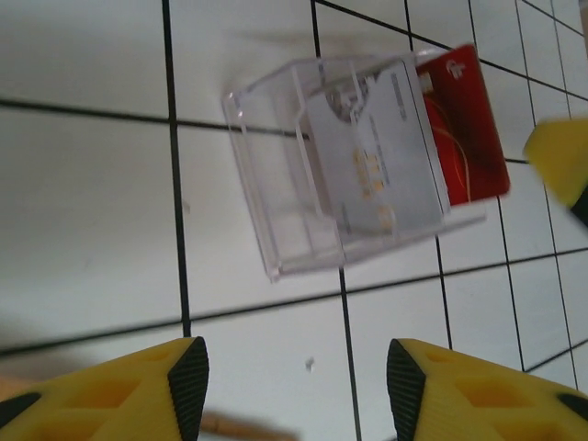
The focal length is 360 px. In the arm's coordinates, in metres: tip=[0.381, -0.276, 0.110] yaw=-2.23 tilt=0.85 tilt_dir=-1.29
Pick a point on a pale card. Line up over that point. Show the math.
Pale card: at (378, 156)
Spot straight below the gripper: (181, 324)
Gap right in the picture ~ 0.085 m
Gap up in the picture ~ 0.088 m
Picture right, in the arm's axes = (cos(yaw), sin(yaw)) = (cos(-2.23), sin(-2.23)) = (-0.612, -0.790)
Picture up, in the arm's axes = (-sin(yaw), cos(yaw)) = (0.790, -0.612)
Move = gap right * picture right + gap up * picture up = 0.085 * (-0.612, -0.790) + 0.088 * (0.790, -0.612) = (0.017, -0.121) m
Target = tip + move = (0.381, -0.276) + (0.017, -0.121) = (0.398, -0.397) m
Distance to move = sqrt(0.017**2 + (-0.121)**2) = 0.122 m
Already lined up (within 0.02 m)? 0.122 >= 0.02, so no
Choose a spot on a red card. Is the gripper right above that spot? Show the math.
Red card: at (464, 119)
Spot straight below the gripper: (181, 324)
Gap right in the picture ~ 0.129 m
Gap up in the picture ~ 0.110 m
Picture right, in the arm's axes = (cos(yaw), sin(yaw)) = (cos(-2.23), sin(-2.23)) = (-0.612, -0.790)
Picture up, in the arm's axes = (-sin(yaw), cos(yaw)) = (0.790, -0.612)
Move = gap right * picture right + gap up * picture up = 0.129 * (-0.612, -0.790) + 0.110 * (0.790, -0.612) = (0.008, -0.169) m
Target = tip + move = (0.381, -0.276) + (0.008, -0.169) = (0.389, -0.445) m
Distance to move = sqrt(0.008**2 + (-0.169)**2) = 0.169 m
Lined up (within 0.02 m)? 0.169 >= 0.02, so no
